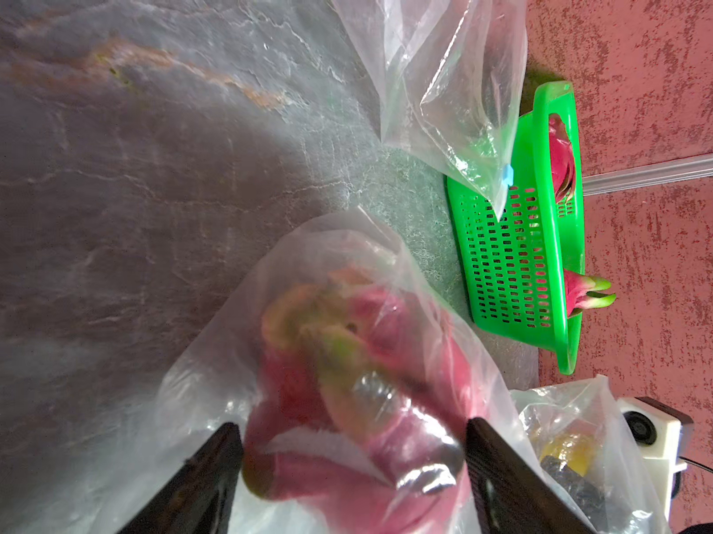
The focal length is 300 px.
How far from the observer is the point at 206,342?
0.124 meters

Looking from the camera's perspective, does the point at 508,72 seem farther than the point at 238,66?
Yes

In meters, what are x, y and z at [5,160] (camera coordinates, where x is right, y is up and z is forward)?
(-0.099, 0.028, 0.083)

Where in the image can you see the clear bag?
[205,370]

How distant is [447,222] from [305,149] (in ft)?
0.652

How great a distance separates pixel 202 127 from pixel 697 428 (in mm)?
882

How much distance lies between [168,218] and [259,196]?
0.141ft

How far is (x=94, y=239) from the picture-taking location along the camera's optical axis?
0.320ft

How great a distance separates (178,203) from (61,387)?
0.067m

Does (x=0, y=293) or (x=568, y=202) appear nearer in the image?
(x=0, y=293)

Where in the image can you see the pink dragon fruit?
[372, 352]

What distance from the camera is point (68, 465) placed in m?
0.091

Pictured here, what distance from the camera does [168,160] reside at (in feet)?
0.379

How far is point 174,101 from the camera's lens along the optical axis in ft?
0.386

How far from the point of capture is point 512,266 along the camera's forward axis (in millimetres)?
291

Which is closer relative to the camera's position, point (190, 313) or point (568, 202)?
point (190, 313)

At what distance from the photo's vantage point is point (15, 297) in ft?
0.275

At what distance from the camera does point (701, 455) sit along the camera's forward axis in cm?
55.1

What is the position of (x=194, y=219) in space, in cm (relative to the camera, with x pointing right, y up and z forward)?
(-6.6, 1.8, 12.2)
